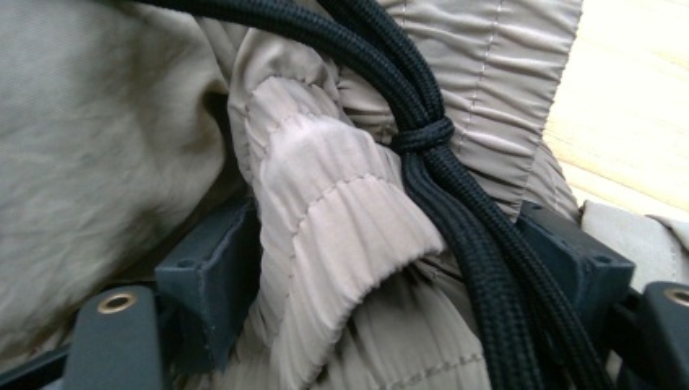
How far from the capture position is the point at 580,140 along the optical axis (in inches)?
5.85

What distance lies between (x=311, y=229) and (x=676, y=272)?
10.7cm

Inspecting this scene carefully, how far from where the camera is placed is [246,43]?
0.08 m

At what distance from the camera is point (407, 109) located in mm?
77

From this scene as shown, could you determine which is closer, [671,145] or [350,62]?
[350,62]

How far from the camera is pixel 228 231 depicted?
0.259 ft

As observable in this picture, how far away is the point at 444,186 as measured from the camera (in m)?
0.08

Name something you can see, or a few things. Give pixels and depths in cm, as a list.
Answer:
- knotted drawstring (423, 134): 7.7 cm

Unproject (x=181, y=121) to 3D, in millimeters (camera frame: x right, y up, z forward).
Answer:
(-41, 19, 89)

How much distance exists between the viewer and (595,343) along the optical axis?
0.231 feet

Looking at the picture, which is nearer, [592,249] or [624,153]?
[592,249]

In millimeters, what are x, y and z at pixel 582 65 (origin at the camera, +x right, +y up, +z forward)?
(121, 66, 178)

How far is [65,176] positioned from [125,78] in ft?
0.09

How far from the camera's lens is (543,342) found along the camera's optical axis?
0.232 ft

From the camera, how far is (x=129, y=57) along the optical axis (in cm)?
8.1

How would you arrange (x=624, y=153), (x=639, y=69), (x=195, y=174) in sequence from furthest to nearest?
(x=639, y=69) > (x=624, y=153) > (x=195, y=174)

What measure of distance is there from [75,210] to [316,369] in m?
0.07

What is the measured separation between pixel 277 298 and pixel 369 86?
0.170 feet
